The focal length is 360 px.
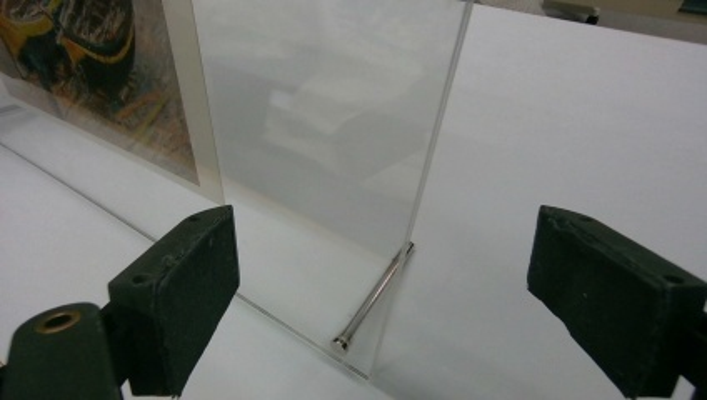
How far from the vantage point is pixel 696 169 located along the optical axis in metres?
0.23

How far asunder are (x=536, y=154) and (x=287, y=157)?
0.17m

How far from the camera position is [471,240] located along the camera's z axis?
19.6cm

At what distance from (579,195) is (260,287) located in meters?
0.19

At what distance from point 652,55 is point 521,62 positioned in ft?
0.41

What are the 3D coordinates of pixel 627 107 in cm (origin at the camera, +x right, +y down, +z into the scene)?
(21.1, -7.1, 27.6)

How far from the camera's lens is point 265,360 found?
5.94 inches

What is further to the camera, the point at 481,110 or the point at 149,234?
the point at 481,110

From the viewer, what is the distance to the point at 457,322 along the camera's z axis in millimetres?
164

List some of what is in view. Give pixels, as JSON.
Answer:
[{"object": "pane", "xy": [334, 125]}]

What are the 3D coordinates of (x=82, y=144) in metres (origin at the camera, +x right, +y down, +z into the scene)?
(-0.191, -0.039, 0.254)

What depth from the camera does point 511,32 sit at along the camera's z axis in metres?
0.37

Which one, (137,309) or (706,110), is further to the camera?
(706,110)

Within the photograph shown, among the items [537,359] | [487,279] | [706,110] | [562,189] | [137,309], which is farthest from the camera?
[706,110]

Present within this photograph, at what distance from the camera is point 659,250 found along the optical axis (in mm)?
190

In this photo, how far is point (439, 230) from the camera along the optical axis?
201mm

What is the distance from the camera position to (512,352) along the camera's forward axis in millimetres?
154

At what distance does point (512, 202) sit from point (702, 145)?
0.15 meters
